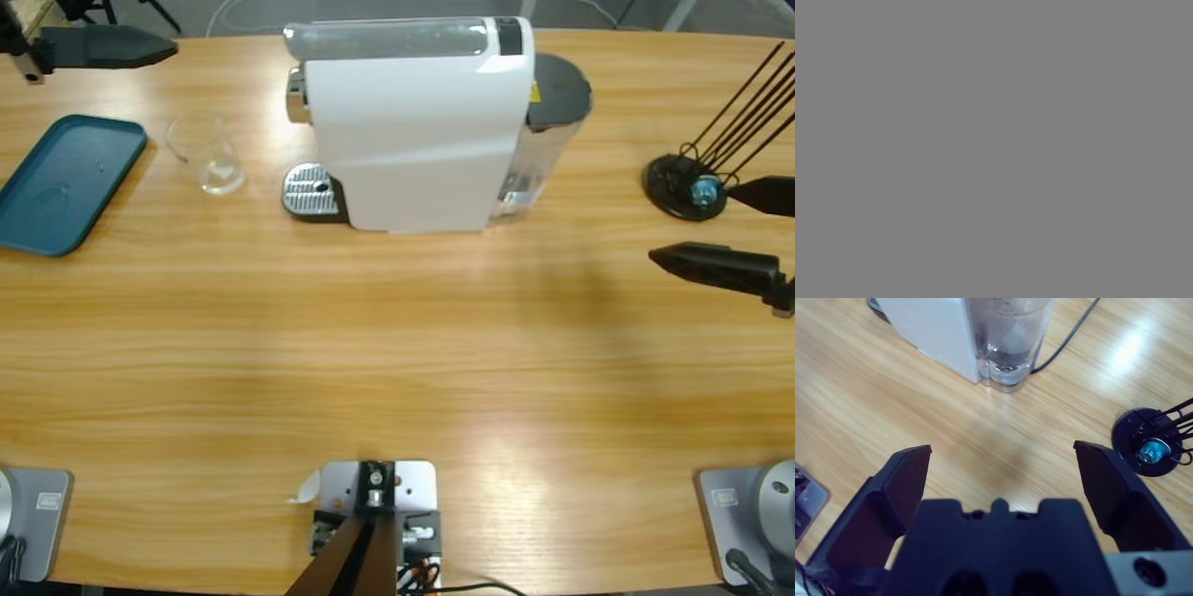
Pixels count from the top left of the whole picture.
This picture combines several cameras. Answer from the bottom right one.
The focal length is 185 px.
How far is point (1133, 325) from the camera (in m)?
0.33
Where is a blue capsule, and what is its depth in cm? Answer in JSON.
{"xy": [1151, 450], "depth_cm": 25.2}
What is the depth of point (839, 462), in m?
0.28
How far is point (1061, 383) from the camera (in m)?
0.31
